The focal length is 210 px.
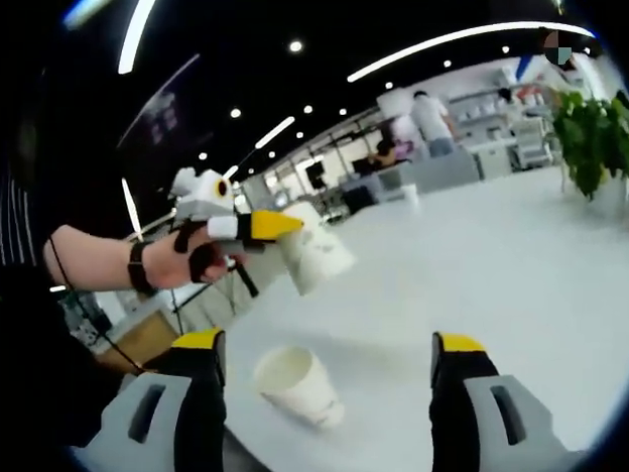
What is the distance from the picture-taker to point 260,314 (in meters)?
0.573

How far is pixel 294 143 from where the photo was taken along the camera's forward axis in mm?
5290

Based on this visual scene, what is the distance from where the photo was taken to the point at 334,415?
0.188m

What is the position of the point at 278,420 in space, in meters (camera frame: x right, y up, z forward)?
(-0.056, -0.260, 0.218)

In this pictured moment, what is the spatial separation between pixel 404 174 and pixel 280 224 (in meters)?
1.118

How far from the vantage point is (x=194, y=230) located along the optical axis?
8.32 inches

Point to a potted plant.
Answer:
[593,135]

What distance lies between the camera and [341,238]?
92.7 cm

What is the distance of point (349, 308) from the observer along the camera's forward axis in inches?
16.78

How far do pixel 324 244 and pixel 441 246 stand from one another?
40.9 centimetres

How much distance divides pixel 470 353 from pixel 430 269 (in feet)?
1.267

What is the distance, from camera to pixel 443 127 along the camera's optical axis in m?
1.826

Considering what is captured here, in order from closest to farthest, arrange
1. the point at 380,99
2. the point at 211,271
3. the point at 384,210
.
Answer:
the point at 211,271, the point at 384,210, the point at 380,99

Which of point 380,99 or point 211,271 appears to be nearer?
point 211,271

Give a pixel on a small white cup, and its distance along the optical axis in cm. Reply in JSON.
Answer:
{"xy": [409, 196], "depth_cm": 93.4}

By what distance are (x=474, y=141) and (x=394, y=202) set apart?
421.1 centimetres

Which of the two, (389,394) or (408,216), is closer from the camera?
(389,394)

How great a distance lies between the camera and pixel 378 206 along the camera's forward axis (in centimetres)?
119.2

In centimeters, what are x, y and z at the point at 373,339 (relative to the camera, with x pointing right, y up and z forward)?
(9.4, -16.8, 31.0)

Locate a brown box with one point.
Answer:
(139, 342)
